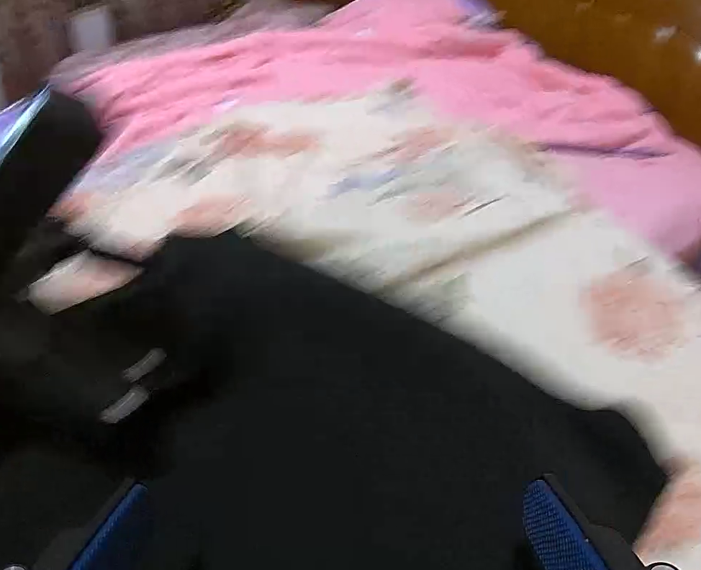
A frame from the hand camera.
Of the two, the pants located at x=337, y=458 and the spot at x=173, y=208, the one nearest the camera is the pants located at x=337, y=458.
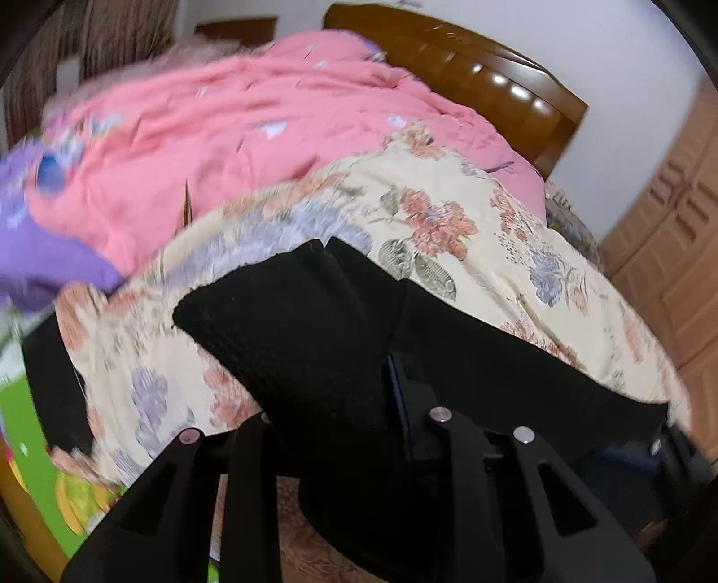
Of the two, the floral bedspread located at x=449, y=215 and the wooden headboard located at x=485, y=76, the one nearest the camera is the floral bedspread.
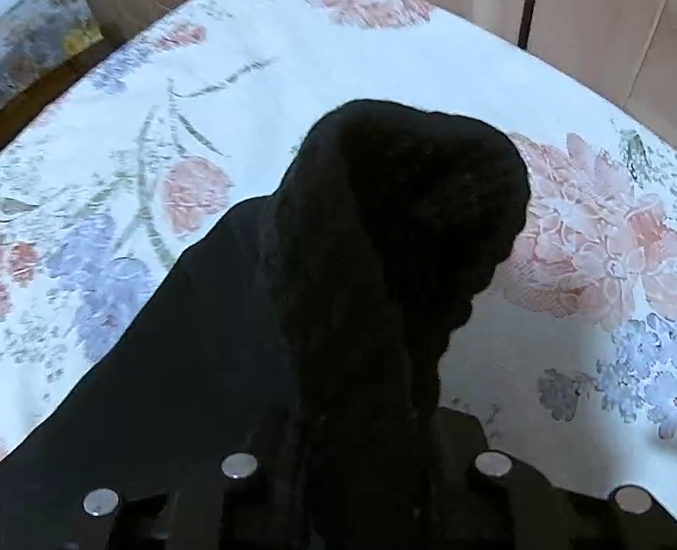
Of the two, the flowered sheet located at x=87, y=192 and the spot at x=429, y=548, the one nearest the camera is the spot at x=429, y=548.
